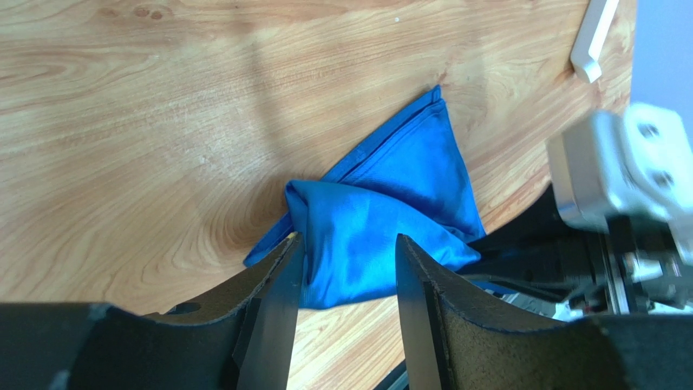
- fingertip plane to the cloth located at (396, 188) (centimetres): 8.1
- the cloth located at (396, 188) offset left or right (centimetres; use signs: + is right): 3.1
